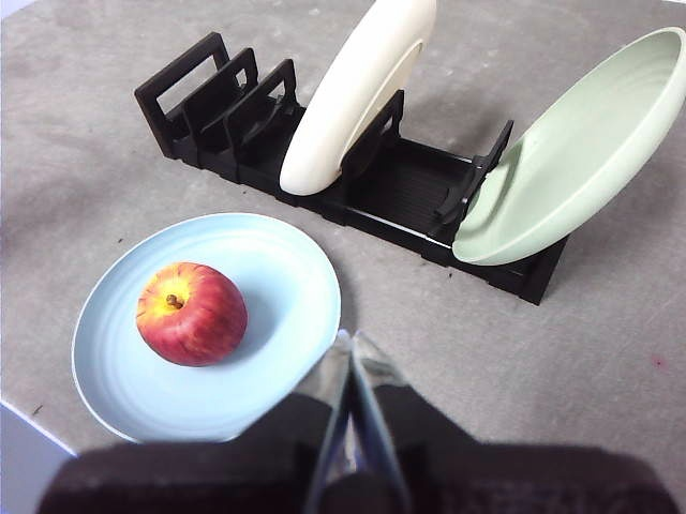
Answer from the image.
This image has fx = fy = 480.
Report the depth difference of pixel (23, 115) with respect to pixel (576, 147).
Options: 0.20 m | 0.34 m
0.20 m
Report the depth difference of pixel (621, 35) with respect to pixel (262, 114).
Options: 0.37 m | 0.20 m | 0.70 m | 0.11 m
0.11 m
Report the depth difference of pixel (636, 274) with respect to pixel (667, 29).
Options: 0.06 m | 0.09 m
0.09 m
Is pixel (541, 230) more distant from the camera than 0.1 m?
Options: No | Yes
Yes
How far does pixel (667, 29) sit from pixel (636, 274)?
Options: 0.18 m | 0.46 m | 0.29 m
0.18 m
